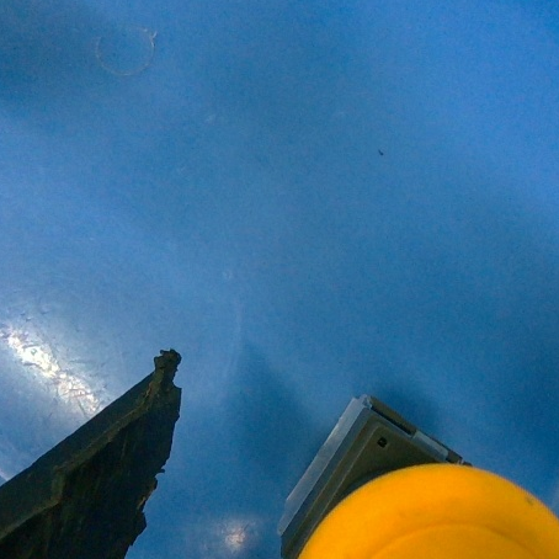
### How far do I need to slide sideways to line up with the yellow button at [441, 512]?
6 mm right

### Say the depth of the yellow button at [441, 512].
67 mm

